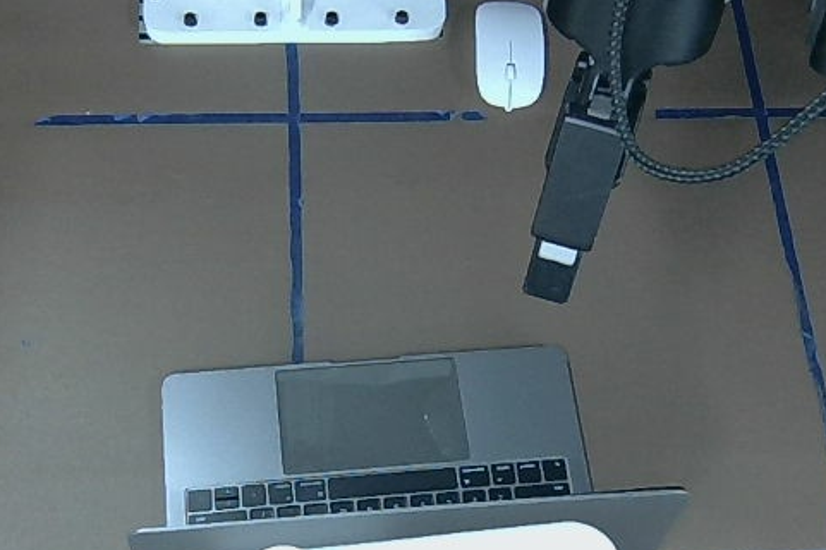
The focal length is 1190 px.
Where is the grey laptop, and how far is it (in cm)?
(267, 458), 86.0 cm
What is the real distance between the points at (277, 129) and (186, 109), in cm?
7.9
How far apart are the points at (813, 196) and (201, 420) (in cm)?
54.2
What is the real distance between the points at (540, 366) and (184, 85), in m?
0.393
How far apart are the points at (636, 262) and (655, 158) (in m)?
0.104
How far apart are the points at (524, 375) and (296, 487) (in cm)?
19.3
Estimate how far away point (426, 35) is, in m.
1.031
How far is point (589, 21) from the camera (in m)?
0.485
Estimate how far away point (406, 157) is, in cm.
98.8
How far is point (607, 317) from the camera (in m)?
0.934
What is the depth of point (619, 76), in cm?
49.2
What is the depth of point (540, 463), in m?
0.869
